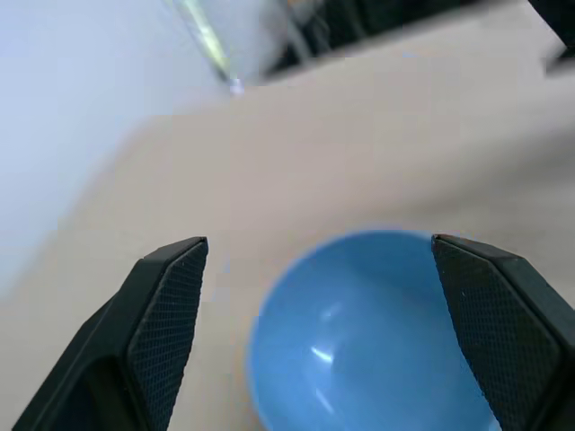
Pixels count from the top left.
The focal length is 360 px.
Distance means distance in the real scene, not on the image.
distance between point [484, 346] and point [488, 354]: 0.2 centimetres
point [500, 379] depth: 7.1 centimetres
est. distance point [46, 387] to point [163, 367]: 2.0 centimetres
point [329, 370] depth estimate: 23.6 centimetres
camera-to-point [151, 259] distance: 7.9 centimetres
